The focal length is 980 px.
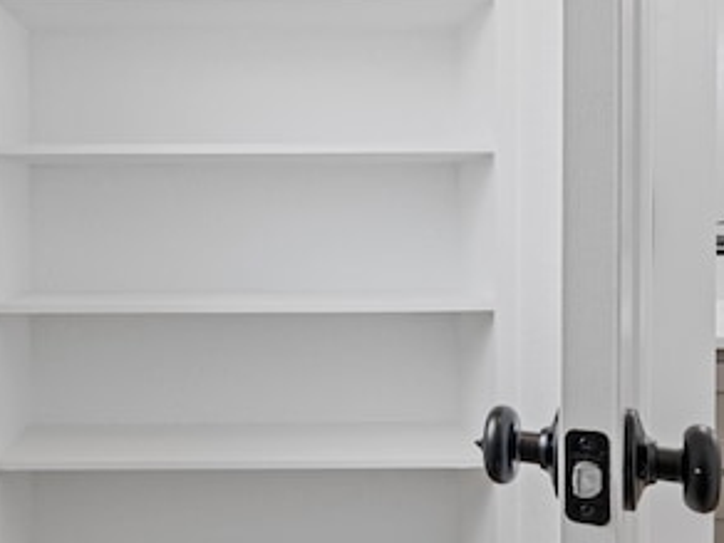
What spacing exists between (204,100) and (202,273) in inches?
16.5

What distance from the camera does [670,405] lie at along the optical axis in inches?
47.5

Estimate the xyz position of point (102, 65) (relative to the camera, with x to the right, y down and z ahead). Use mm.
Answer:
(-616, -490, 2266)

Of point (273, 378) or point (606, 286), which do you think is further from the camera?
point (273, 378)

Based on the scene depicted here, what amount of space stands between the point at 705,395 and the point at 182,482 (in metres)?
1.35

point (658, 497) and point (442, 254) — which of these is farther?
point (442, 254)

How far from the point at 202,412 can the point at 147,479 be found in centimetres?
21

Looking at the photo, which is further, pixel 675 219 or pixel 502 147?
pixel 502 147

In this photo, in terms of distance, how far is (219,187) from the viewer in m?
2.34

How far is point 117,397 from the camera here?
2337mm

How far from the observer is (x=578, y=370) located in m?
0.78

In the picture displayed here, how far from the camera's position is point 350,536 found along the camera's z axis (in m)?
2.44

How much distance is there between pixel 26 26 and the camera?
213cm

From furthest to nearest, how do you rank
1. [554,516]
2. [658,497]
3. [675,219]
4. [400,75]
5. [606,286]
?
[400,75] → [554,516] → [658,497] → [675,219] → [606,286]

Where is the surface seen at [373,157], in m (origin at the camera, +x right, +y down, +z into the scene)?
(0.02, -0.24, 2.09)

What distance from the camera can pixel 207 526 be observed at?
2393mm

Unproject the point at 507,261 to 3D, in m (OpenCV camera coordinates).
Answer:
(0.28, -0.02, 2.02)

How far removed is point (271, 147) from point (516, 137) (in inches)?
18.9

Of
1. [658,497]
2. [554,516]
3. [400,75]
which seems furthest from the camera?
[400,75]

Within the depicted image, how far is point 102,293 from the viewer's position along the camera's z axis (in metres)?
2.29

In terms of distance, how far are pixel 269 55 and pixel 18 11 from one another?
612 mm

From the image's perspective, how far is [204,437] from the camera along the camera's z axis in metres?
2.23

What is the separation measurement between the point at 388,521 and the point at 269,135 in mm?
975
